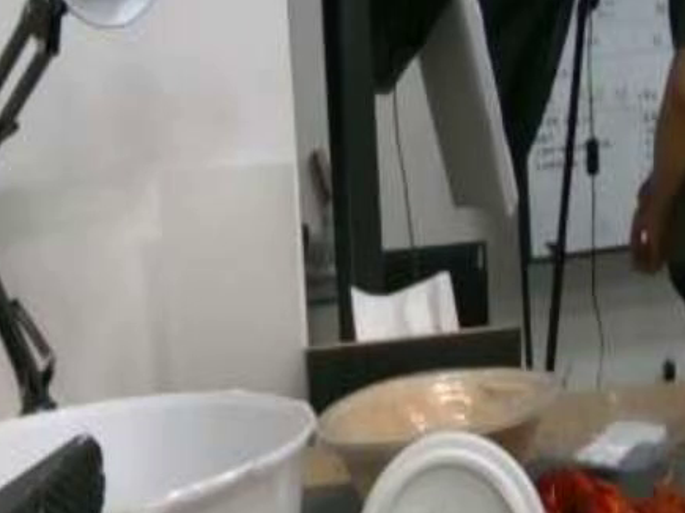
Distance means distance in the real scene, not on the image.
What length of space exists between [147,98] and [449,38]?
0.71 meters

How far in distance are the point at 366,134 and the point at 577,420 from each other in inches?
15.71

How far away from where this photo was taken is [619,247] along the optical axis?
107.71 inches

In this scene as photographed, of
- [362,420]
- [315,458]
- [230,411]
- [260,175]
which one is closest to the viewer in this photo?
[230,411]

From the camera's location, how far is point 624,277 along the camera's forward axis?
3.00 meters

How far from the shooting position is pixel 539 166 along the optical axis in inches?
106.55

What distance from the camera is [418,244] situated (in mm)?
2807

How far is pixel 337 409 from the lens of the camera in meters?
0.55

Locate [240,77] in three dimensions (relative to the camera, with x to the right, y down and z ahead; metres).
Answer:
(-0.112, -0.144, 0.859)

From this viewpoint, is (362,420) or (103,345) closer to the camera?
(362,420)

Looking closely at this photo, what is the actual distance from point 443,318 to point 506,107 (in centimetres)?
67.3

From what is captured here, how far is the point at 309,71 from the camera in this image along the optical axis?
2794mm

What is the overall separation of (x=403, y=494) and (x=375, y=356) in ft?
1.40

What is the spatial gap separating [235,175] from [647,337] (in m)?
2.60

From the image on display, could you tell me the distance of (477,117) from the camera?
1388mm

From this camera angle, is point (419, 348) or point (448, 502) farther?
point (419, 348)

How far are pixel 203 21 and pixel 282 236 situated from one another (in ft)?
0.65

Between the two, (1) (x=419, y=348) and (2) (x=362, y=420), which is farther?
(1) (x=419, y=348)

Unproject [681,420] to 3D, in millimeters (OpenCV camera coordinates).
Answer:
(332, 121, 736)

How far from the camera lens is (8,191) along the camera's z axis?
33.44 inches

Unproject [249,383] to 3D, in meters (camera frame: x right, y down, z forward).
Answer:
(-0.103, 0.107, 0.842)

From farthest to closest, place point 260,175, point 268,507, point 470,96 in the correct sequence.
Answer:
point 470,96 → point 260,175 → point 268,507

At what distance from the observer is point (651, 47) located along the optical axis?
271.4 cm
